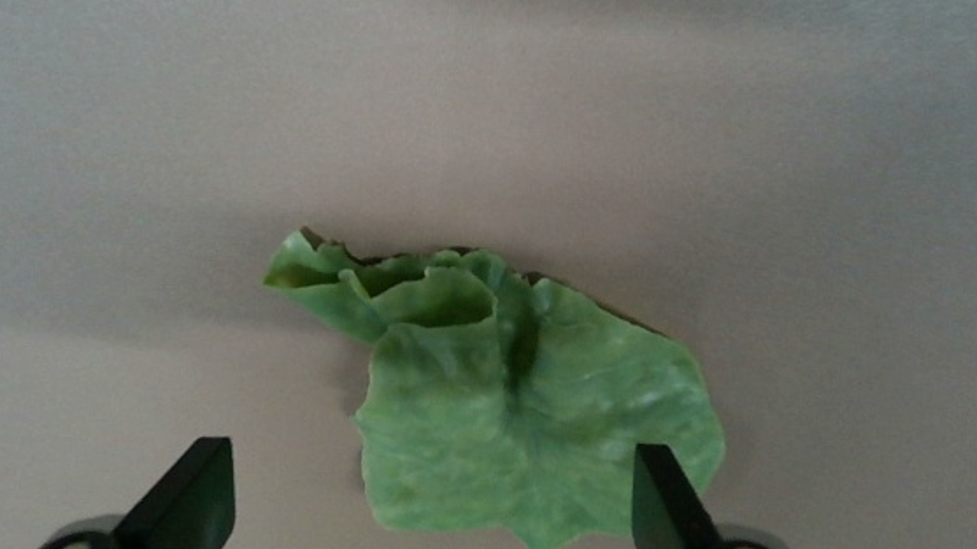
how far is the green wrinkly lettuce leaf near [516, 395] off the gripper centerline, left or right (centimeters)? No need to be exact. 2 centimeters right
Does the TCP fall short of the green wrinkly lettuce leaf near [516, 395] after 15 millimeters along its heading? yes
